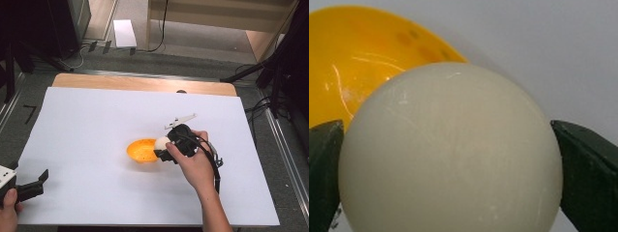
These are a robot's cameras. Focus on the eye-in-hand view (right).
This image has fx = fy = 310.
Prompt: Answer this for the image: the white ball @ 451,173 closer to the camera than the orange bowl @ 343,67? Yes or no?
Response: yes

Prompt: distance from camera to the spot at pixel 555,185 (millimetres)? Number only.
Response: 89

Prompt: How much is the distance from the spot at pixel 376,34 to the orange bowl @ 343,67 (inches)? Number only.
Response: 1

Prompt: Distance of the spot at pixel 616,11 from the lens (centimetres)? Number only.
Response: 22

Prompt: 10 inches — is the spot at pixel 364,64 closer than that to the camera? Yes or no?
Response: yes

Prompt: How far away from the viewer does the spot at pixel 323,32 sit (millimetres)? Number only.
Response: 160

